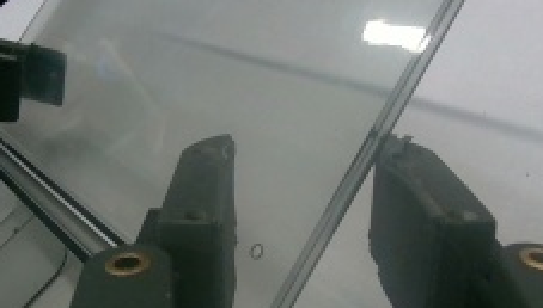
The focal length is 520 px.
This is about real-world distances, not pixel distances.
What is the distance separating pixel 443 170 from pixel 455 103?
0.09m

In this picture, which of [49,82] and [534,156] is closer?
[534,156]

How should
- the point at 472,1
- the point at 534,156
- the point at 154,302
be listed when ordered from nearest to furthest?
1. the point at 154,302
2. the point at 534,156
3. the point at 472,1

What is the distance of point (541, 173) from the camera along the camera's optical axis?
142 millimetres

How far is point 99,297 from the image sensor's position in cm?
6.4

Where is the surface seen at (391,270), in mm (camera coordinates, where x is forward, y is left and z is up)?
(88, -21, -20)

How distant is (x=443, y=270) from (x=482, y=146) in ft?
0.30

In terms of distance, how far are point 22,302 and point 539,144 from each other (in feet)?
0.60

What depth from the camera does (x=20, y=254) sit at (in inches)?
8.15

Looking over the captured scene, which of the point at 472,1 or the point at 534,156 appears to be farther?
the point at 472,1

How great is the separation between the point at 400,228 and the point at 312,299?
0.213ft

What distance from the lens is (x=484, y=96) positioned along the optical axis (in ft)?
0.55

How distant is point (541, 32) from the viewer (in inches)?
7.02

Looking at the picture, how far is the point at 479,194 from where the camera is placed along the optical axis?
0.14 m

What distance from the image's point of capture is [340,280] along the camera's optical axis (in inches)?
5.63

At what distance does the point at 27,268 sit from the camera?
0.656 feet

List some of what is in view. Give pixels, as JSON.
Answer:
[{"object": "lid", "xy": [264, 44]}]

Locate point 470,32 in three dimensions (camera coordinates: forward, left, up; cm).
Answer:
(19.3, -7.2, 4.4)
